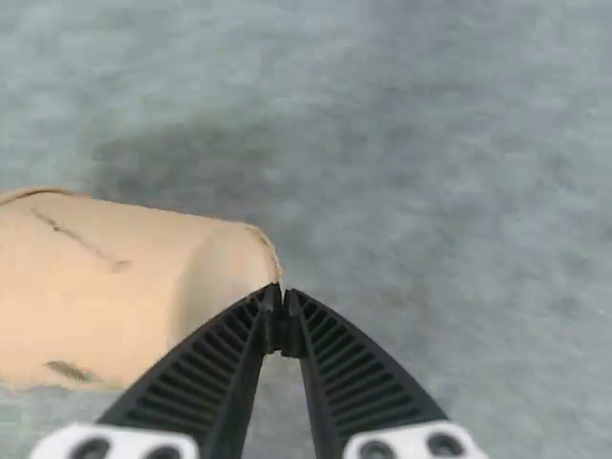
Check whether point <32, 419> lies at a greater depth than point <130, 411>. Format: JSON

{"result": true}

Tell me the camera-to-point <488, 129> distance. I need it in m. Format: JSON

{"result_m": 0.210}

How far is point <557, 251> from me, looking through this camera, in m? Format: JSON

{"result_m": 0.211}

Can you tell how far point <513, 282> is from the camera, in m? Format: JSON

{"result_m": 0.210}

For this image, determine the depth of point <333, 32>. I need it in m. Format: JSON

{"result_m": 0.208}

